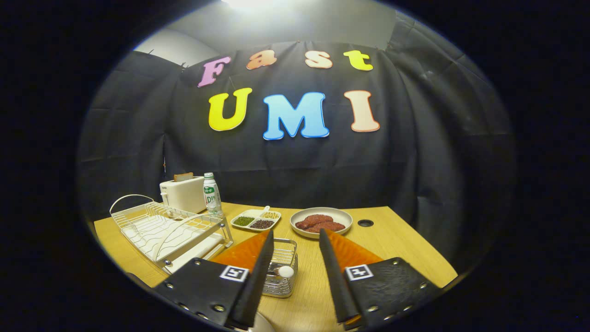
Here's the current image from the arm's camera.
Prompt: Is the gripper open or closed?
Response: Open

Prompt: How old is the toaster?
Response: I can't tell the toaster's age from the photo.

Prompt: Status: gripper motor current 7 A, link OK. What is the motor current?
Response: 7 A

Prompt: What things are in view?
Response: Toaster, bottle, wire racks, plates of food, table, colorful letters, gripper

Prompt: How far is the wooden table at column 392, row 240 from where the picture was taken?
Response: Estimated at 12.3 inches.

